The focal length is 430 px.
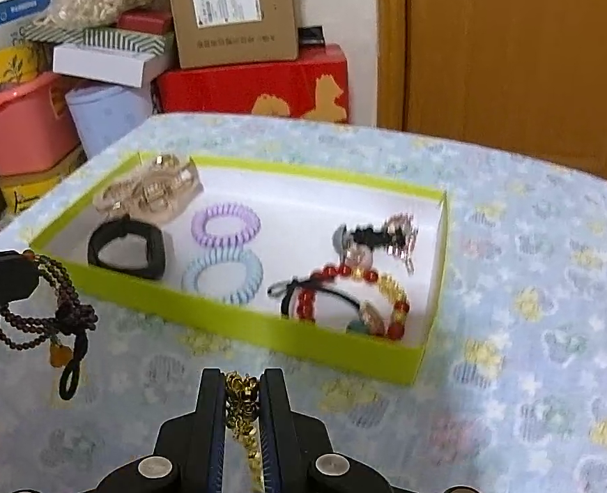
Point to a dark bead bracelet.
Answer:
(49, 313)

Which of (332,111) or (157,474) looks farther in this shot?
(332,111)

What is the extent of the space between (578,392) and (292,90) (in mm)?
780

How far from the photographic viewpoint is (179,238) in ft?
1.041

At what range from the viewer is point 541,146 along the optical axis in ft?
3.384

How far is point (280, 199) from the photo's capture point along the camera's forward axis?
0.352m

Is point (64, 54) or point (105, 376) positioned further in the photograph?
point (64, 54)

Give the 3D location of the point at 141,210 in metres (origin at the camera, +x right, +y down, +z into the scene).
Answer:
(-0.126, -0.029, 0.317)

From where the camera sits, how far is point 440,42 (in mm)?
883

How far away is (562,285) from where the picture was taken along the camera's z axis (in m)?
0.272

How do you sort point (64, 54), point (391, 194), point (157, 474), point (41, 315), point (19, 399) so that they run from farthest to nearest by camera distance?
point (64, 54) > point (391, 194) > point (41, 315) > point (19, 399) > point (157, 474)

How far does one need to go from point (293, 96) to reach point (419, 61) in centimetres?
32.7

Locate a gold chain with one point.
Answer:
(244, 421)

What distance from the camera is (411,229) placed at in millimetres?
295

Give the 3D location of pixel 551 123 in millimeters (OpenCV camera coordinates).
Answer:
(680, -336, 986)

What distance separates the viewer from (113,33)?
701 millimetres

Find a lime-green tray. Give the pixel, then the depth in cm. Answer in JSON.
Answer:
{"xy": [262, 325], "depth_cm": 22.2}

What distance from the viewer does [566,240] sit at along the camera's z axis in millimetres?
311

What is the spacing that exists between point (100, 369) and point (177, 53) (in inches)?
30.96

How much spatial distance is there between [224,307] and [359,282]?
0.306 feet
